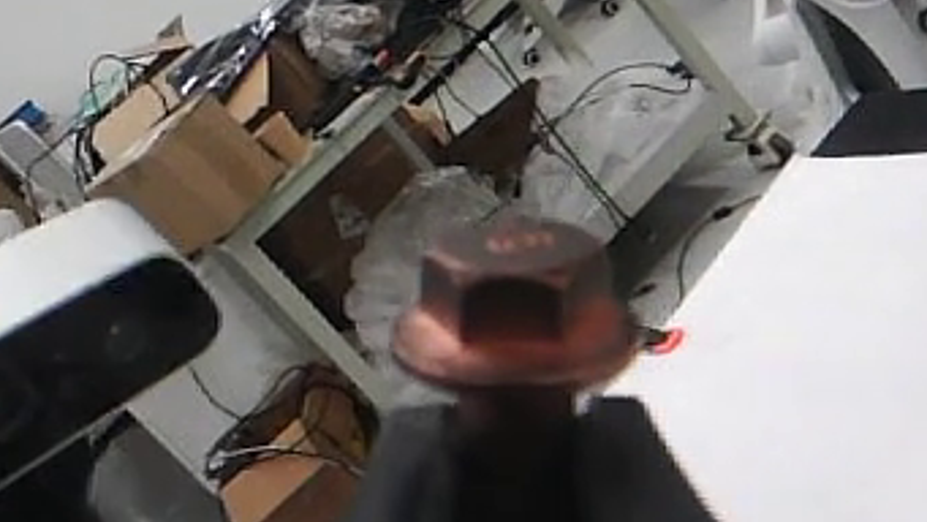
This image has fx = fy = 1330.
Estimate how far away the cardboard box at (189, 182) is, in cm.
249.0
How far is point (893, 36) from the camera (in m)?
1.46
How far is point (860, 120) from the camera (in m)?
0.92
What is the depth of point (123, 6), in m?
4.01
